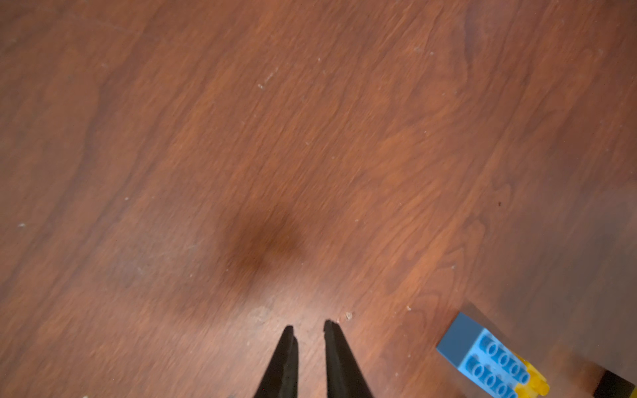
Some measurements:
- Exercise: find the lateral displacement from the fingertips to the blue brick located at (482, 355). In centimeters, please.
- Right: 11.2 centimeters
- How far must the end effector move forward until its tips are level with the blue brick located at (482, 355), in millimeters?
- 27 millimeters
